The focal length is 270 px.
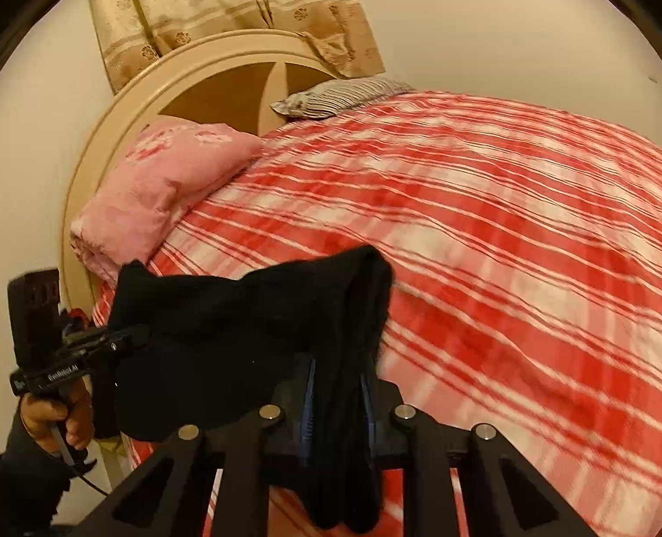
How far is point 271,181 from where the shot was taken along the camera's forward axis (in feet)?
1.91

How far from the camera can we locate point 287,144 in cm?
77.8

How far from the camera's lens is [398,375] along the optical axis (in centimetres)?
20.3

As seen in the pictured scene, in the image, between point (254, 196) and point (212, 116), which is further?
point (212, 116)

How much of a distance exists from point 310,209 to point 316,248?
10.9 cm

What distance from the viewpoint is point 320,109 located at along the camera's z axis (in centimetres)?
93.7

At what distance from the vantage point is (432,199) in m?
0.36

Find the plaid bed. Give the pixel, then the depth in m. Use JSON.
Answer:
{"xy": [527, 234], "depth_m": 0.271}

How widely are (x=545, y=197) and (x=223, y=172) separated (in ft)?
2.38

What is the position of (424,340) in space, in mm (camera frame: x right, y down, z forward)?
(82, 62, 219)

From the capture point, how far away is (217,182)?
658 mm

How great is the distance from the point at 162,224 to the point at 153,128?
0.47m

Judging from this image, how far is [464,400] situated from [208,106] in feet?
3.87

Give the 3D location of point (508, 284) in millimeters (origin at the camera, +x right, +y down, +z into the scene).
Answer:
(184, 13, 233)

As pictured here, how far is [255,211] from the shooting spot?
496 millimetres

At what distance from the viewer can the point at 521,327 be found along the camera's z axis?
0.647 ft

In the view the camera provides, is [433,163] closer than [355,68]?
Yes

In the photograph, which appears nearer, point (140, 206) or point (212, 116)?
point (140, 206)
